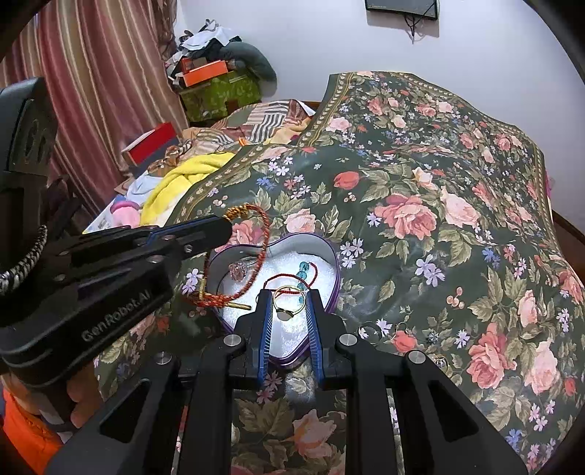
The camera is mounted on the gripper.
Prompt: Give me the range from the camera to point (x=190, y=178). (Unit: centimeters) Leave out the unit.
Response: 40.6

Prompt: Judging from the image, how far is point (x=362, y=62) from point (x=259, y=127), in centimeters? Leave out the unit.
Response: 85.7

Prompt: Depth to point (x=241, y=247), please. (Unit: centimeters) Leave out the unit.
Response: 18.2

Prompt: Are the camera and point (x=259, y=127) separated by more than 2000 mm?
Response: No.

